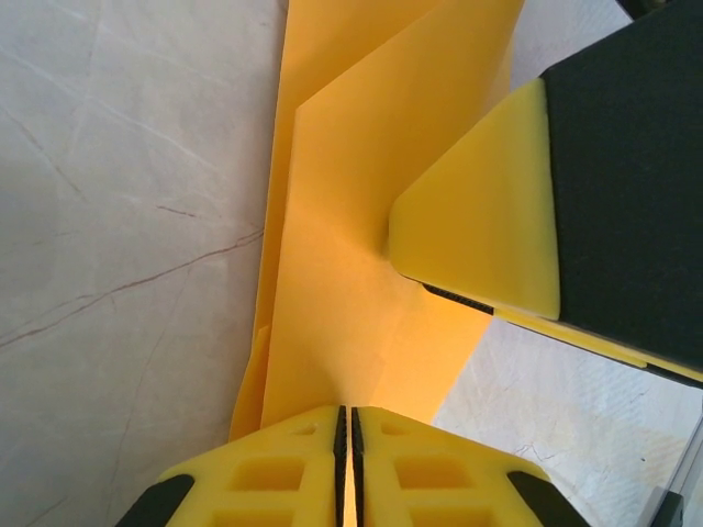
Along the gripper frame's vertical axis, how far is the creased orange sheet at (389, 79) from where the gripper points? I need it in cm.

Up by 7 cm.

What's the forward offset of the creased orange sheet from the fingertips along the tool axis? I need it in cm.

About 5 cm.

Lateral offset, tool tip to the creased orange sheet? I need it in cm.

Right by 1 cm.

